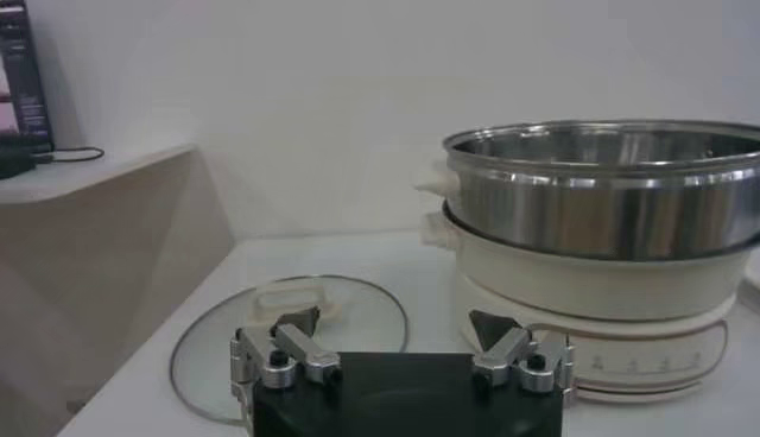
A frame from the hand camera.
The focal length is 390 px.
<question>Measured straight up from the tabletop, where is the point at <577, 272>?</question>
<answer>Its height is 138 millimeters.</answer>
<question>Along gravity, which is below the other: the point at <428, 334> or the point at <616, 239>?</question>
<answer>The point at <428, 334> is lower.</answer>
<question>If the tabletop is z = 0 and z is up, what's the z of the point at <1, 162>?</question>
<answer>It's 235 millimeters up.</answer>
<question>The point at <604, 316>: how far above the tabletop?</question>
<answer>It's 97 millimeters up.</answer>
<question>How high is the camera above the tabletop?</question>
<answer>It's 304 millimeters up.</answer>
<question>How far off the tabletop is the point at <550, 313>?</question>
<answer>Its height is 88 millimeters.</answer>
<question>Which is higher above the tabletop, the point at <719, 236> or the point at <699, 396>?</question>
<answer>It's the point at <719, 236>.</answer>
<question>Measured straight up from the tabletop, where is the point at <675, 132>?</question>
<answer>Its height is 211 millimeters.</answer>
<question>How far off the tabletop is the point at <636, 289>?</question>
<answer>It's 125 millimeters up.</answer>
